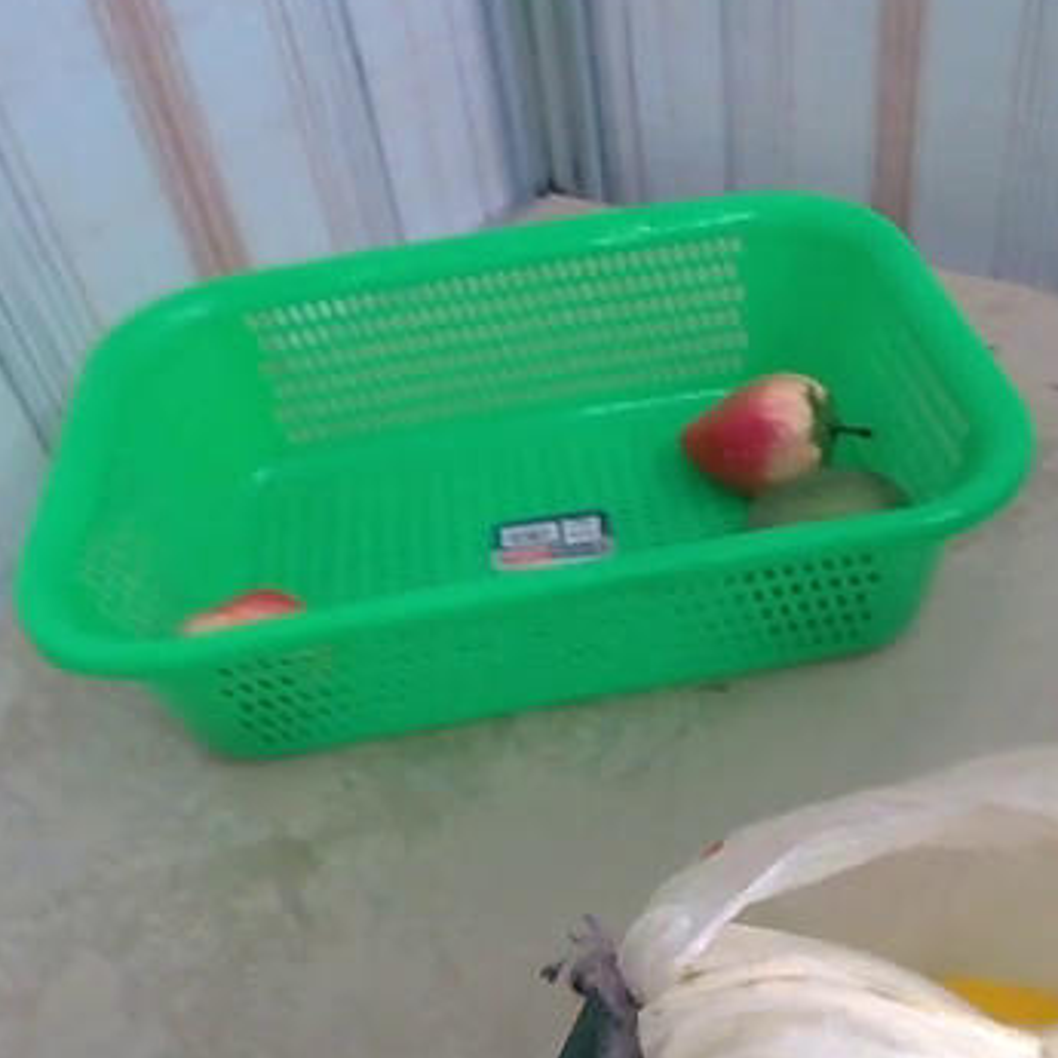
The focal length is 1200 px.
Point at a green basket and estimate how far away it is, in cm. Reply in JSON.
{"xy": [470, 253], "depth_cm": 57.5}
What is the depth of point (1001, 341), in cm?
65.5
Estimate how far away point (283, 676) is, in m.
0.424
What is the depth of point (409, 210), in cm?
79.0
